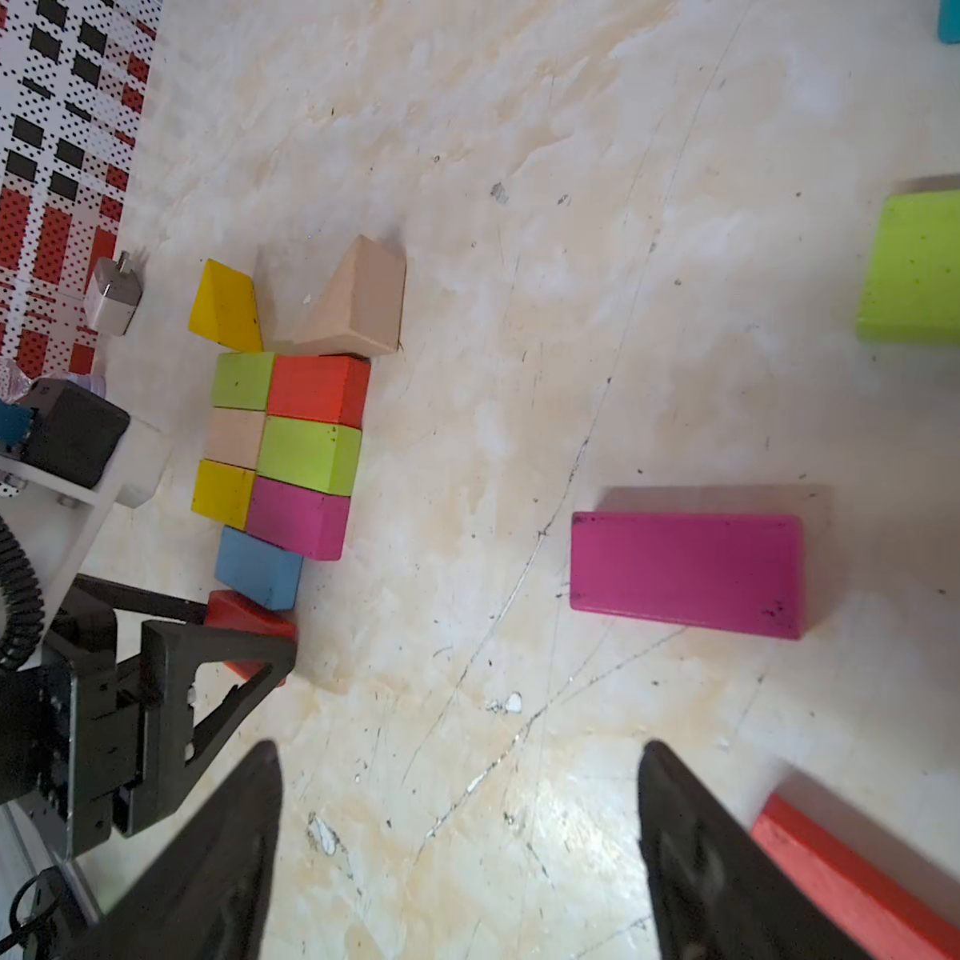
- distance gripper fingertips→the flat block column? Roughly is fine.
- About 18 centimetres.
